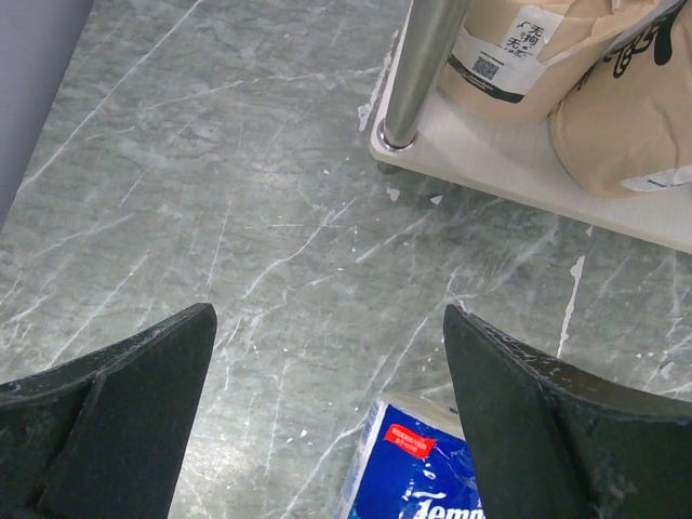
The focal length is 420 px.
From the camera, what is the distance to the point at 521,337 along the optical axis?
0.369 metres

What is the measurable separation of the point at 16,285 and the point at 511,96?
0.427 m

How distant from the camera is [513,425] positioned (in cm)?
8.6

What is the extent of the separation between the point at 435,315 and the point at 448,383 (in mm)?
59

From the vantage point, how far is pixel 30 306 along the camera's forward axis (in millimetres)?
367

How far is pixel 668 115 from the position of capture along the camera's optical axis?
22.1 cm

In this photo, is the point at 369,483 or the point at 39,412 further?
the point at 369,483

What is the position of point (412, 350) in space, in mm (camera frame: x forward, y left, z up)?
(367, -59, -77)

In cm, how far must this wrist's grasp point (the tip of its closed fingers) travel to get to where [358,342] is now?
22.4

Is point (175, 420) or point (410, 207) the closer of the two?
point (175, 420)

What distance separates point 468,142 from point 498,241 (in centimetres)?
10.3

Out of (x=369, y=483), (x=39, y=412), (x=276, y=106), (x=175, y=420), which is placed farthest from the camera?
(x=276, y=106)

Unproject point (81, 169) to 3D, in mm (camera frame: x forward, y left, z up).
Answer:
(380, 238, 84)

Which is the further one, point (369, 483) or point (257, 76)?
point (257, 76)

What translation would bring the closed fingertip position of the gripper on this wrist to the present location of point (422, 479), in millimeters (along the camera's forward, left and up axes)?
(111, -47, -116)

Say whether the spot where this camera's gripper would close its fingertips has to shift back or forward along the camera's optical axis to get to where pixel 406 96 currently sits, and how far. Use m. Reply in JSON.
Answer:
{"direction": "forward", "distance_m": 0.098}

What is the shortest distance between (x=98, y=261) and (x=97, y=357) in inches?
12.60

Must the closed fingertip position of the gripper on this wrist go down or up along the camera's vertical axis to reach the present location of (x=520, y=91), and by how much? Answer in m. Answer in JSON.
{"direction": "up", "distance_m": 0.126}

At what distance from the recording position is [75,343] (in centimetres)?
36.4

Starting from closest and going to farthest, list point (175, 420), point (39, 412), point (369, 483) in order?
point (39, 412) → point (175, 420) → point (369, 483)

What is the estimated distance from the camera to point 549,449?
70mm

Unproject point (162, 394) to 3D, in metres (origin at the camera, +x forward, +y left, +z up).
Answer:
(0.109, 0.047, -0.034)

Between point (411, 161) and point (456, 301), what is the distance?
0.131 metres

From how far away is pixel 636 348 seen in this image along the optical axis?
36.9 centimetres

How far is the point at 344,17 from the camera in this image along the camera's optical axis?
39.6 cm

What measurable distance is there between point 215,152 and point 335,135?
11.0cm

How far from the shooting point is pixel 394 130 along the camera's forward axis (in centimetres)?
29.2
